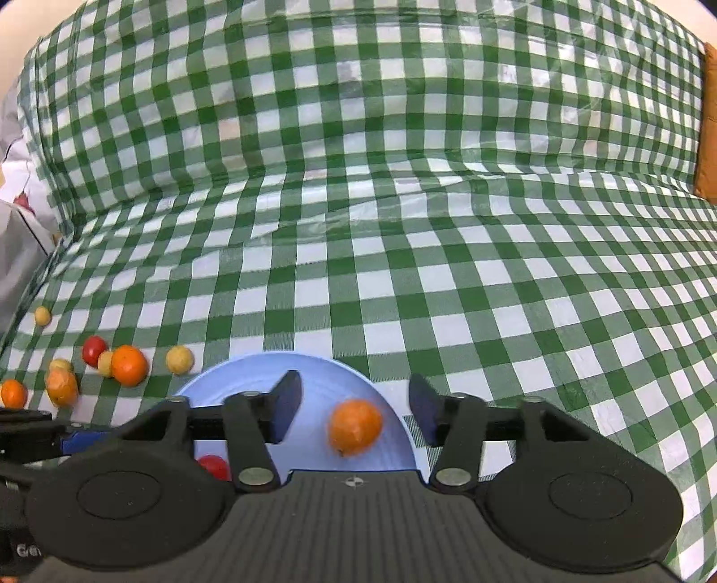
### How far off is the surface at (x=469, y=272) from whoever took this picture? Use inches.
13.0 inches

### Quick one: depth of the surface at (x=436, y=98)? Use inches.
16.7 inches

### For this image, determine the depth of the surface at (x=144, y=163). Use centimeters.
43.1 centimeters

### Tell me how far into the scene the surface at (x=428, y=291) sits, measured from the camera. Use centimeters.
31.9 centimeters

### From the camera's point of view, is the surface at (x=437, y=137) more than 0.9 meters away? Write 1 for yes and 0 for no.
0

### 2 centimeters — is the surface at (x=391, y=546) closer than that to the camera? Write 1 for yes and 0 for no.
0

